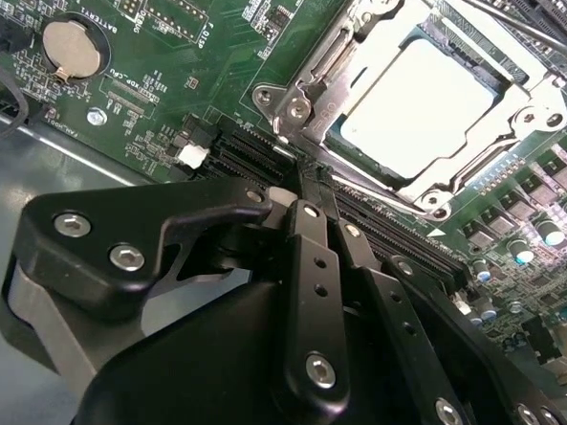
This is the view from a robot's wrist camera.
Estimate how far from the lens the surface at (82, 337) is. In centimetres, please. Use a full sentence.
Seen from the camera, the surface at (82, 337) lies at a depth of 6.4 cm.
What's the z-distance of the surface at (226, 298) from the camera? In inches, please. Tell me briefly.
The depth of the surface at (226, 298) is 3.1 in.
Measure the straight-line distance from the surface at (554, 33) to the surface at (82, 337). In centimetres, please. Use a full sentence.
The actual distance between the surface at (554, 33) and the surface at (82, 337) is close to 15.7 cm.
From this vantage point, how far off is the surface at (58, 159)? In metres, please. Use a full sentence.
The distance between the lens and the surface at (58, 159) is 0.153 m.
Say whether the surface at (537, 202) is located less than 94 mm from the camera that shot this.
No
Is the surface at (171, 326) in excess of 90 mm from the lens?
No
